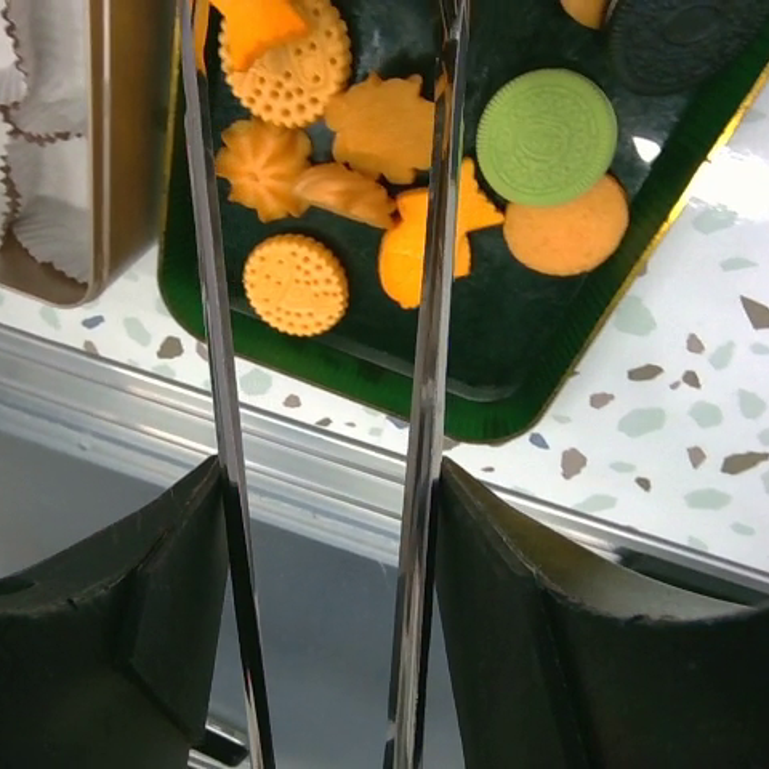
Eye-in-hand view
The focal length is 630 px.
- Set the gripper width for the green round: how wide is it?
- About 1.8 inches.
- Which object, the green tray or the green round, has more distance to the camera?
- The green tray.
